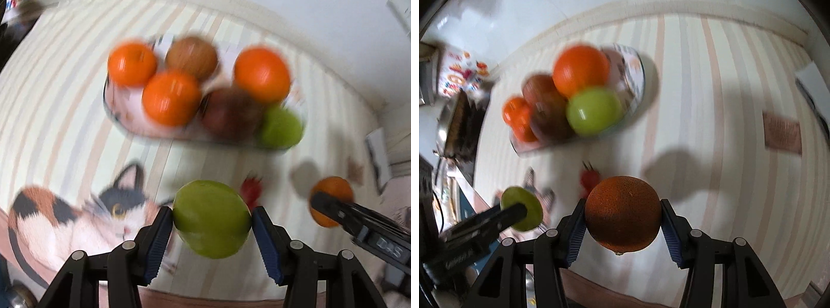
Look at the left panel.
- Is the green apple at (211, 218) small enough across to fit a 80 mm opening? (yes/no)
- Yes.
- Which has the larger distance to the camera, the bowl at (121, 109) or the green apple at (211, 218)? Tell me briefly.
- It's the bowl.
